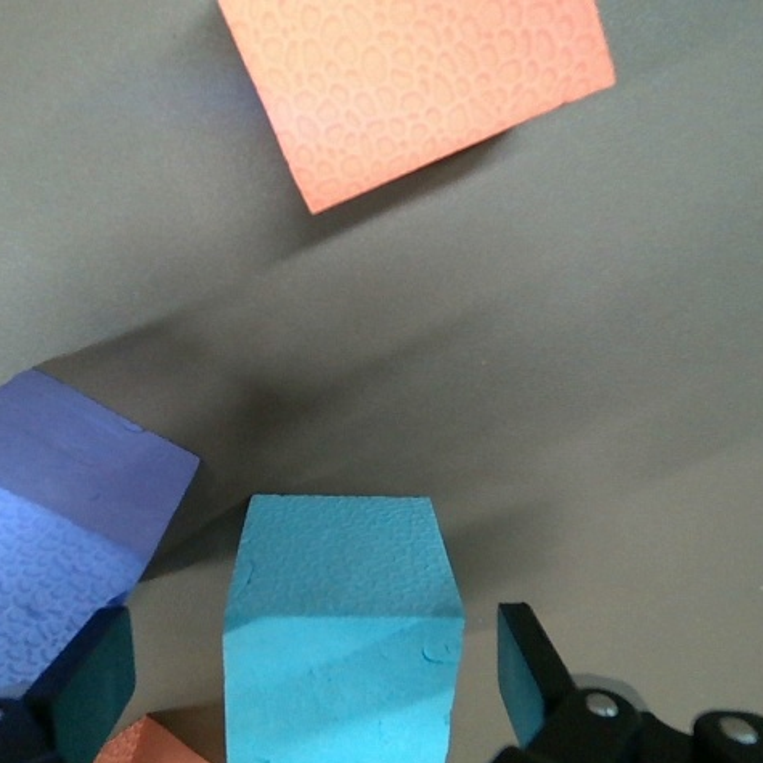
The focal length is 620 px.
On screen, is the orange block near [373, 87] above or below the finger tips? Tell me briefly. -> The orange block near [373, 87] appears above the finger tips in the 2D image.
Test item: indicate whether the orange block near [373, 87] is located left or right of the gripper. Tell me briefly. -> The orange block near [373, 87] is positioned to the gripper's right.
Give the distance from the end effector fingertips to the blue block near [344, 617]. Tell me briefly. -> Straight-line range from the fingertips to the blue block near [344, 617]: 1.9 cm.
